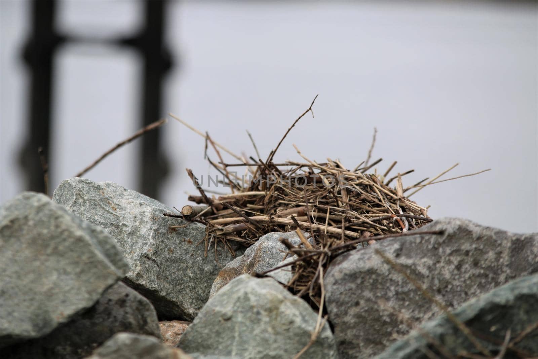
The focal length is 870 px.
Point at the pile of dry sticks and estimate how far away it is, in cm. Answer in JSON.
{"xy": [305, 208], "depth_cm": 171.6}
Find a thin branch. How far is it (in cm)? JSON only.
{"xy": [121, 144], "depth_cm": 188.9}
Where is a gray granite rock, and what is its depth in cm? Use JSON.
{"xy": [149, 244], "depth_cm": 160.0}
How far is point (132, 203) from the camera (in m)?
1.648
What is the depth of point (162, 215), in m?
1.652
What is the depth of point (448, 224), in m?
1.363
